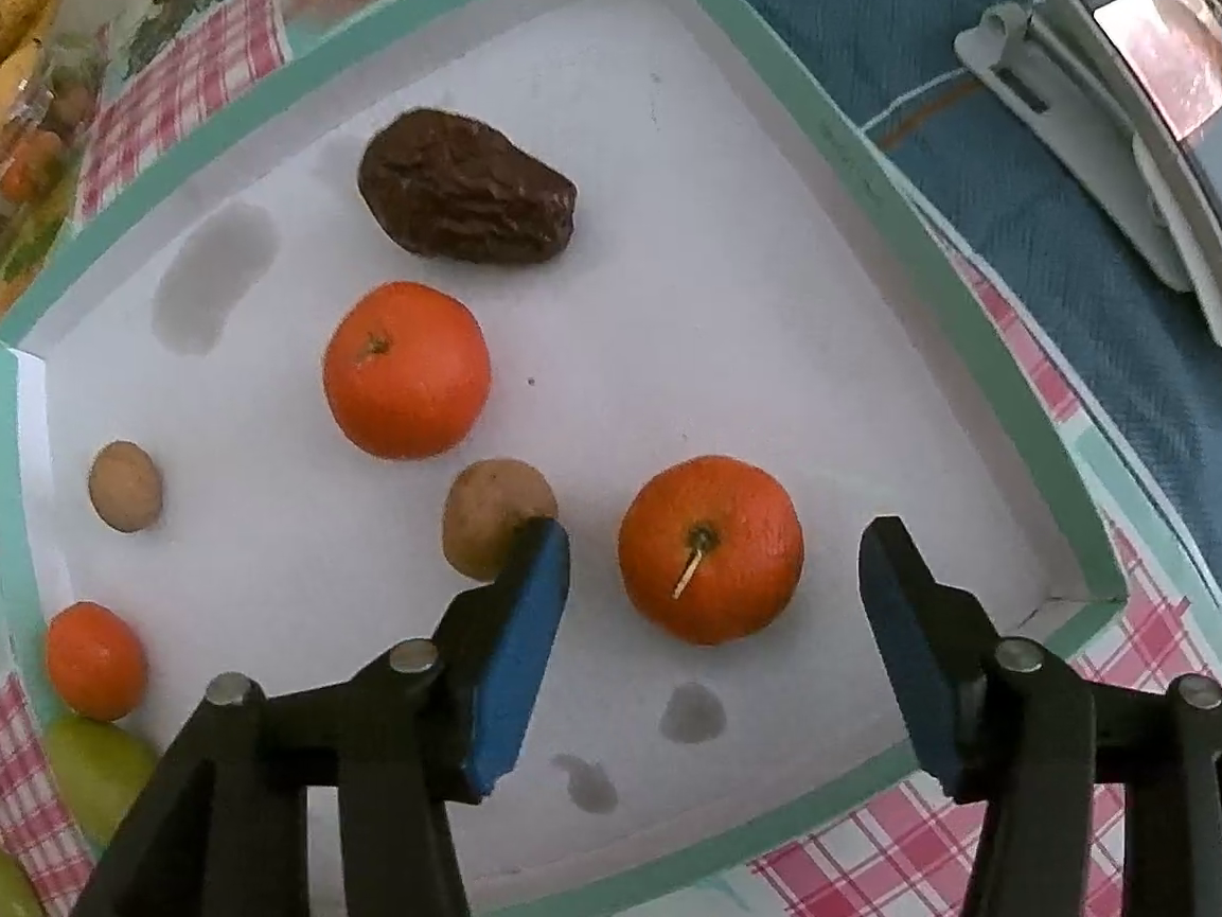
Operator: Which one, the small tan ball-shaped fruit @ <497, 495> or the orange @ <709, 538>, is not the rightmost of the two?
A) the orange
B) the small tan ball-shaped fruit
Robot: B
Operator: Counting pixel columns from the left edge, does the small tan ball-shaped fruit @ <497, 495> sit in a higher-numbered column than the orange @ <709, 538>?
A) yes
B) no
Robot: B
